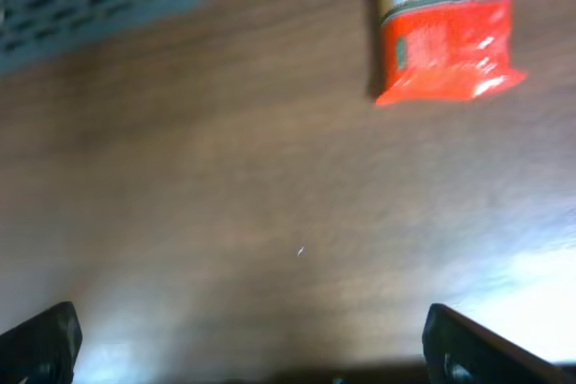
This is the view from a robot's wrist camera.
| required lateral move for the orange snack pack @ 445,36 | right |
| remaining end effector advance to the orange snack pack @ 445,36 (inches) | 8 |
